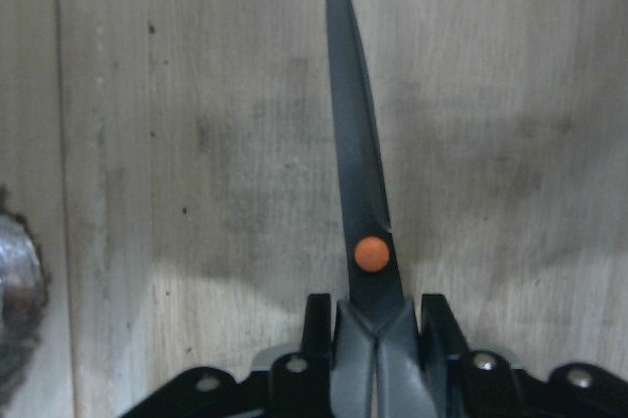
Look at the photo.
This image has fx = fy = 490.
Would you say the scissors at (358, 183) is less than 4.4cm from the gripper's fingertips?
no
